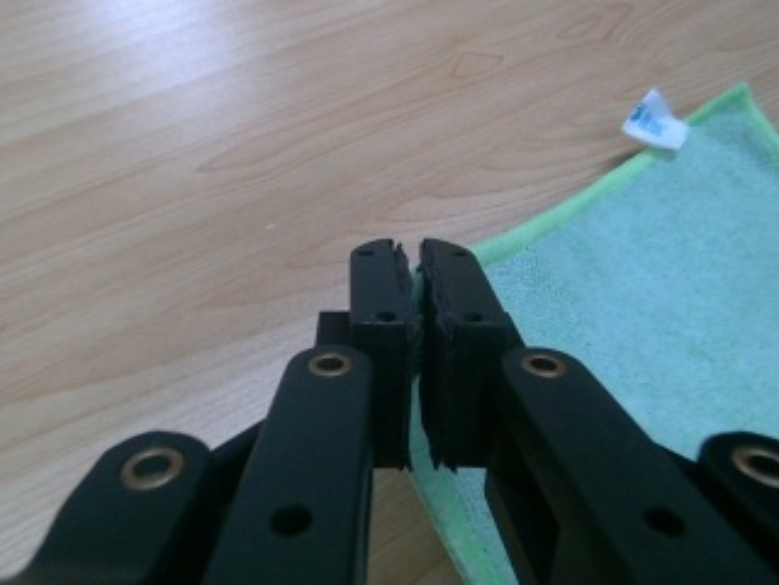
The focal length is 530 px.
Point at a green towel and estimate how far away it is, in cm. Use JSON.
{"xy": [697, 276], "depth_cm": 20.4}
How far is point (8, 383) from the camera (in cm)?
15.7
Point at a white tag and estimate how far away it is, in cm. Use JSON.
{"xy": [653, 127], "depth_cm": 23.8}
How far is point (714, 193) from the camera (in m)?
0.23
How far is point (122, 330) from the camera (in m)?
0.17
